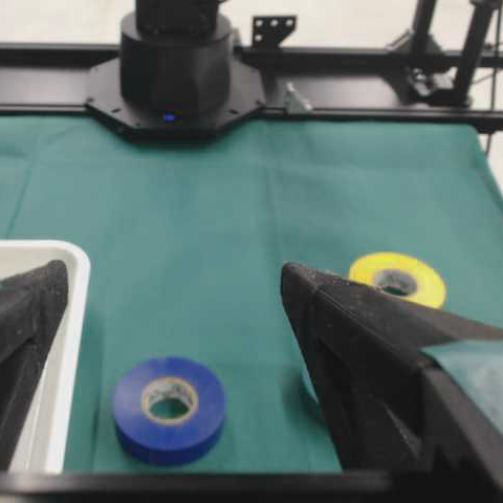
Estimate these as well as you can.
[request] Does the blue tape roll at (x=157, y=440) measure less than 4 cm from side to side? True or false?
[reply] false
